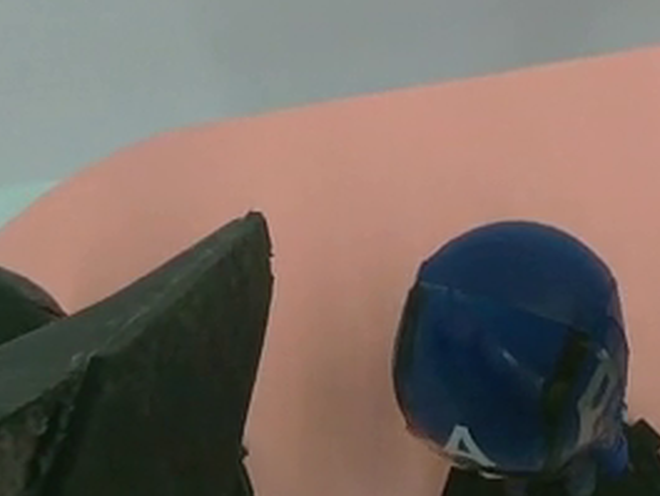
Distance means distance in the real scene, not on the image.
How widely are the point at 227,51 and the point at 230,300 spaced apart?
557mm

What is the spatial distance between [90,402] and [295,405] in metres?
0.172

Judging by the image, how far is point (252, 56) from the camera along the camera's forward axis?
677 mm

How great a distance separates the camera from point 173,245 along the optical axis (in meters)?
0.300

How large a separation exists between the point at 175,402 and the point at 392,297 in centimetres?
16.0

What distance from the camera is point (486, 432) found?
159 mm

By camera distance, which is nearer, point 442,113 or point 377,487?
point 377,487

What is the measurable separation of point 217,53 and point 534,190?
436mm

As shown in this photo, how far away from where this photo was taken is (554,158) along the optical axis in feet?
0.916

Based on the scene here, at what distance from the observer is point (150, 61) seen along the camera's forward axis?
0.683 m

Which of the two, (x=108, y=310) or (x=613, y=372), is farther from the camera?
(x=613, y=372)

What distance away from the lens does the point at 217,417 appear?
0.432 ft

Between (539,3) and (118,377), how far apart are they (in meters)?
0.576

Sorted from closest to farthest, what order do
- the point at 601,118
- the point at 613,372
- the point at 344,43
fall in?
the point at 613,372 < the point at 601,118 < the point at 344,43

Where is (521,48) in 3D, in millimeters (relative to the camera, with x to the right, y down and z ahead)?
(133, -140, 665)

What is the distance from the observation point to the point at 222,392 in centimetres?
13.4

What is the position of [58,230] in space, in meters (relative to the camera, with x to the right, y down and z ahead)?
(-0.080, -0.006, 0.313)

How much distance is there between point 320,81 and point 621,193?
45.2 centimetres

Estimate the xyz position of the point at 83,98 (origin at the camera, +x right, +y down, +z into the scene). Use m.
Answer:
(-0.170, -0.107, 0.717)

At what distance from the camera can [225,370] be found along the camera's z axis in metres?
0.135

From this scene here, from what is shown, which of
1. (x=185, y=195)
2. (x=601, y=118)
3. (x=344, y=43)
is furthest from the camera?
(x=344, y=43)

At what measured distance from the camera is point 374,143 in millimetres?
299
